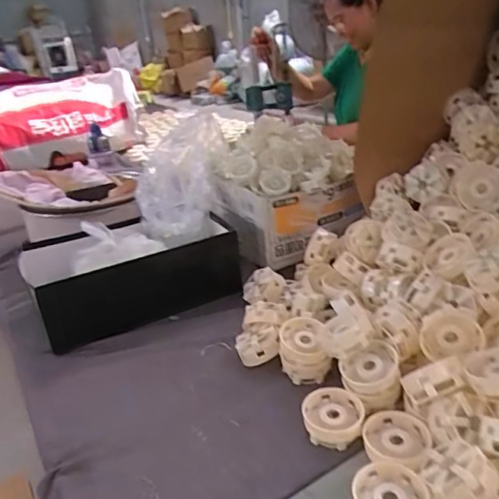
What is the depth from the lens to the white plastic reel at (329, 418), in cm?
55.2
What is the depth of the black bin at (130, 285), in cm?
86.8
